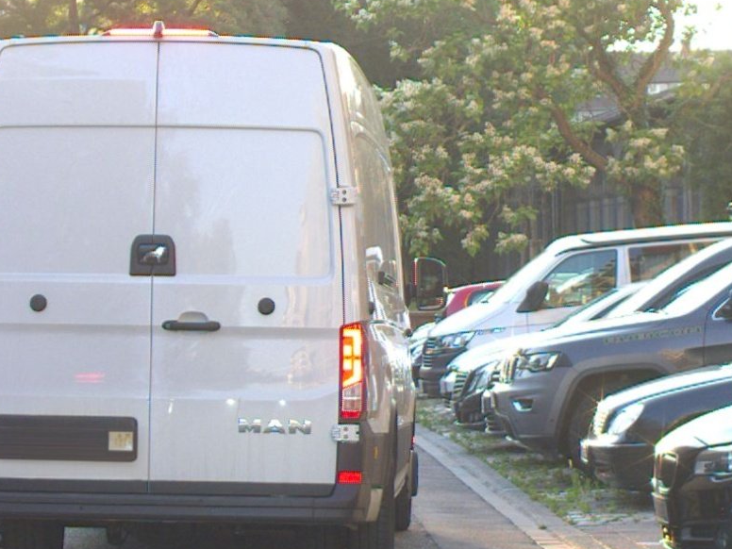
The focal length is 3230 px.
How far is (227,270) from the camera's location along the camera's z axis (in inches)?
558

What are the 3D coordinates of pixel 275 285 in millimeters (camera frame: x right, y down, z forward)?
(-396, 48, 14192)

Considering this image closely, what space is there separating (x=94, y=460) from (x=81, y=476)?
0.36ft

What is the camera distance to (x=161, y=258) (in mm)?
14209

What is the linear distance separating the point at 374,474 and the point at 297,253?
1.02 meters

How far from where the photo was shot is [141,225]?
1421 centimetres

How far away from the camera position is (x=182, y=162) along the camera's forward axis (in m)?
14.2

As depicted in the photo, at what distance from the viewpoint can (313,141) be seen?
46.7 ft

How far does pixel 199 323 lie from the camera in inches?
557

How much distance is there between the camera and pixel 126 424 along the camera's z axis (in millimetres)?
14167

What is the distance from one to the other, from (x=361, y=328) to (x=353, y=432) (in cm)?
45

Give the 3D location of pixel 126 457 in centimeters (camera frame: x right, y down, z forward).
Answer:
(-105, 79, 1414)

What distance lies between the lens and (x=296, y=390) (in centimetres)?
1409

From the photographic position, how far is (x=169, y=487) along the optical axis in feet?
46.4

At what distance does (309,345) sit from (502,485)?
1072cm

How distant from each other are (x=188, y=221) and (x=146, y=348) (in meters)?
0.59

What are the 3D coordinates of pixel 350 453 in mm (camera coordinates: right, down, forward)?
(-68, 776, 14147)
